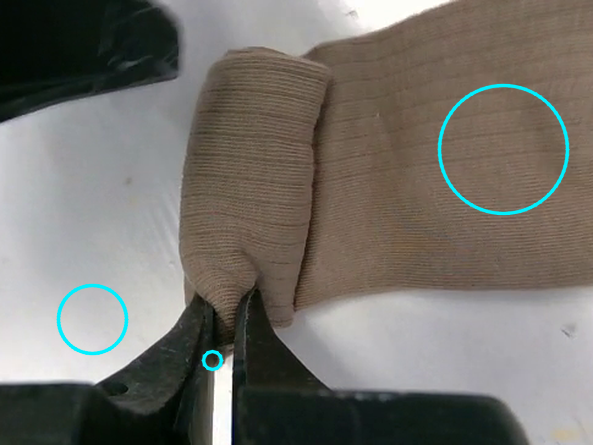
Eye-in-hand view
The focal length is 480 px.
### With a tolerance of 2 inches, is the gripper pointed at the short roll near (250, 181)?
Yes.

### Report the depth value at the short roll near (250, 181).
5.2 inches.

